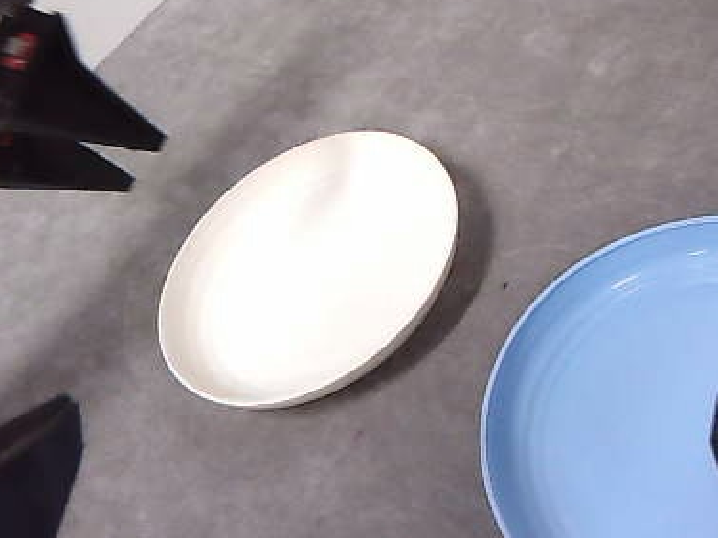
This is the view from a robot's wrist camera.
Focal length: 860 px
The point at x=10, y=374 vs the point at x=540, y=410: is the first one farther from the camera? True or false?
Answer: True
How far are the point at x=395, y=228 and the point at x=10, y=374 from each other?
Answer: Best guess: 29.8 cm.
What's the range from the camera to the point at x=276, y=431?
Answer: I'd say 48.2 cm.
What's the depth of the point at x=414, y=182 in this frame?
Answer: It's roughly 51.9 cm from the lens.
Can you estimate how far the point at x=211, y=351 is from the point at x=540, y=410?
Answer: Somewhere around 21.5 cm.
